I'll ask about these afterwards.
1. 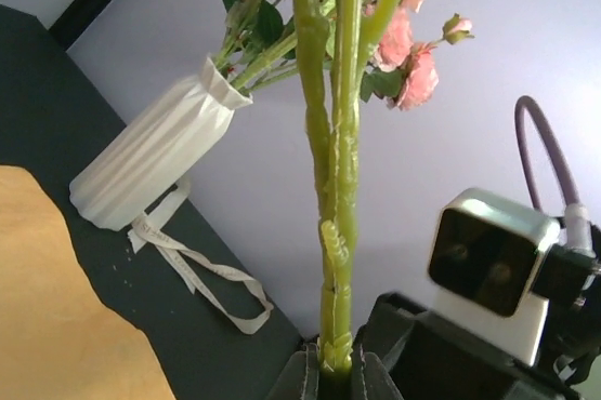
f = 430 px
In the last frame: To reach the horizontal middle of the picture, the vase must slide right.
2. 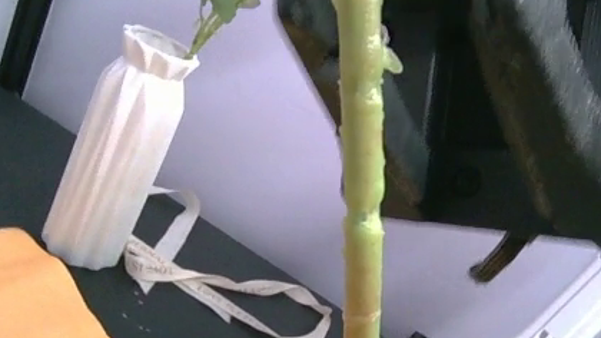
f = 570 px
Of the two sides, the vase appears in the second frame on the left.
